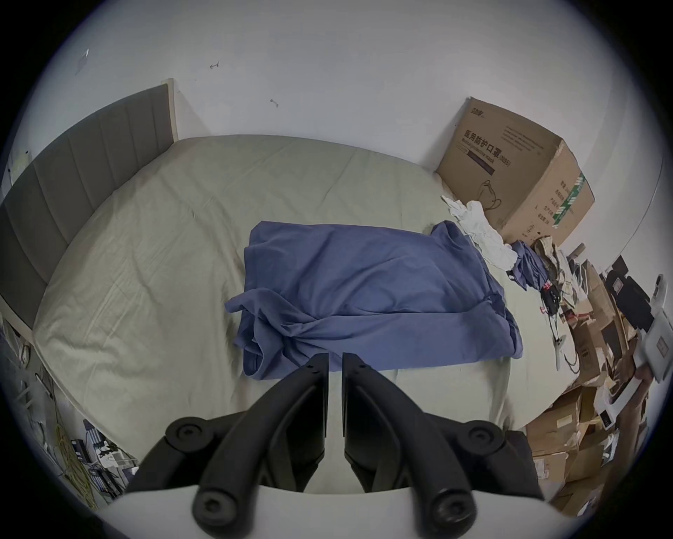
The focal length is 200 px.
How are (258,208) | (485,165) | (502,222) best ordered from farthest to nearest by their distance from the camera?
(485,165), (502,222), (258,208)

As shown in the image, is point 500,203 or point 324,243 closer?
point 324,243

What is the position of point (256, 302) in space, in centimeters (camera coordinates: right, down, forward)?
(-10.9, 4.4, 25.5)

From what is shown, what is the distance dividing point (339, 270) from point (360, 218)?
0.19 m

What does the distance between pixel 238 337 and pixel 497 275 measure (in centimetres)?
68.4

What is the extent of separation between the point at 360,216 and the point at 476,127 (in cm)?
80.0

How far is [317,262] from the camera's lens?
352 mm

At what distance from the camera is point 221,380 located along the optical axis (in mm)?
213

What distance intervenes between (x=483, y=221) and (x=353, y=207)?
502 millimetres

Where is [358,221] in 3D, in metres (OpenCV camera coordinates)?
(0.052, -0.117, 0.469)

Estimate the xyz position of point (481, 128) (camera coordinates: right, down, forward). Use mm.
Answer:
(650, -639, 584)

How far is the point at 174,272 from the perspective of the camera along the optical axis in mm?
287

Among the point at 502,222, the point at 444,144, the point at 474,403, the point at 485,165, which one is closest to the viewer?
the point at 474,403

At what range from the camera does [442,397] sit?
0.26 meters

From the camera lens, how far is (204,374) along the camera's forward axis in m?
0.21

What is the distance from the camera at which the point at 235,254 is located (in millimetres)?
339

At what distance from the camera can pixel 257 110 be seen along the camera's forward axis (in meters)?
0.71

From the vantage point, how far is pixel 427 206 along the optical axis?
2.035 ft

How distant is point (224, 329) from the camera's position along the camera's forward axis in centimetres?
25.6

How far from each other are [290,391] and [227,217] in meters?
0.43

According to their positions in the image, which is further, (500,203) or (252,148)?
(252,148)

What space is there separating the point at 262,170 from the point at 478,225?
0.75 m

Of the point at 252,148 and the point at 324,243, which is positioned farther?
the point at 252,148
